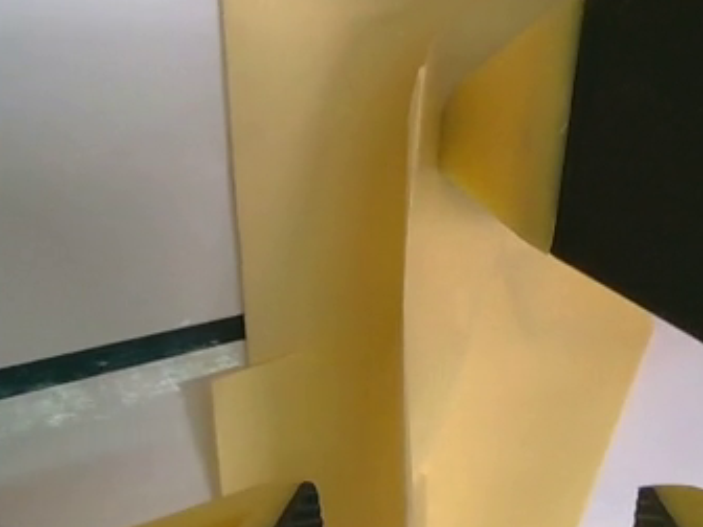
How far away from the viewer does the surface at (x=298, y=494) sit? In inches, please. 3.6 in or so.
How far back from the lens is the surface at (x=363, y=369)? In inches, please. It's roughly 5.8 in from the lens.
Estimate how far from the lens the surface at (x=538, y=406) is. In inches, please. Estimated at 6.6 in.
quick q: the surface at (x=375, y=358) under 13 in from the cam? Yes.
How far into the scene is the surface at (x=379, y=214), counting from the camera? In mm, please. It's about 152 mm away.
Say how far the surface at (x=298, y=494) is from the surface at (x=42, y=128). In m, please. That's roughly 0.066 m.
